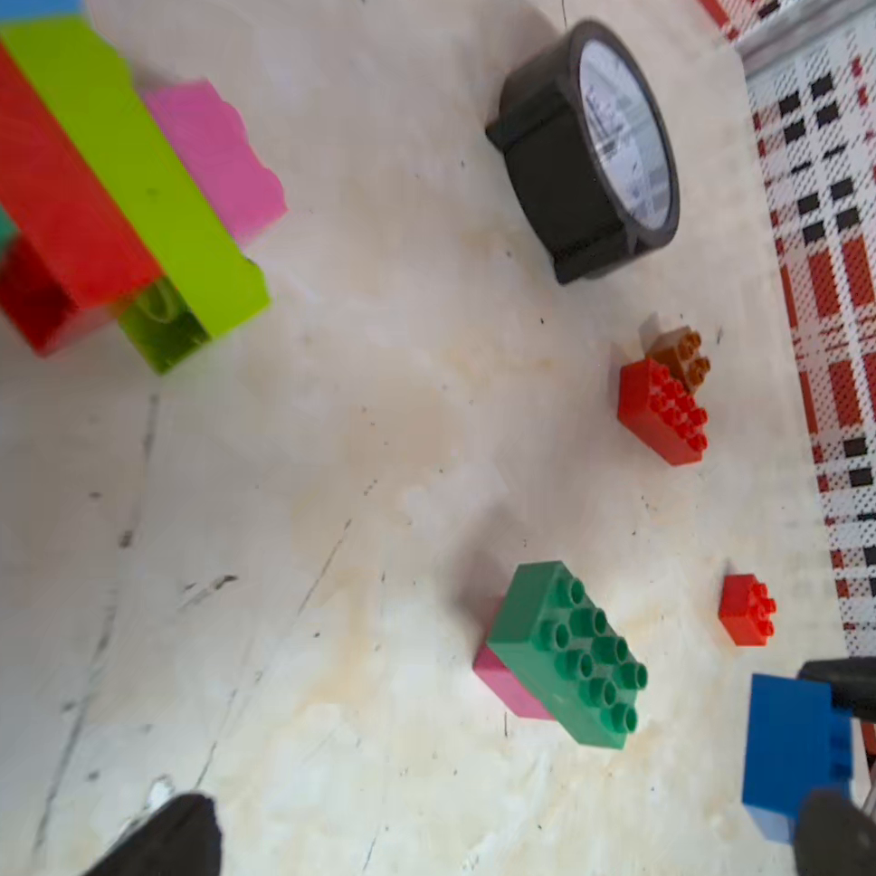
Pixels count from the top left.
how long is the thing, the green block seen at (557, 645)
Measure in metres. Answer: 0.068
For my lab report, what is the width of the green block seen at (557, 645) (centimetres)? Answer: 3.5
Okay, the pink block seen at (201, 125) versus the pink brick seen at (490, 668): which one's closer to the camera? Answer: pink block
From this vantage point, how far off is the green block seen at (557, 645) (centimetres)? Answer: 20.0
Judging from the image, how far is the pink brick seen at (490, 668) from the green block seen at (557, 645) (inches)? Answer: 1.3
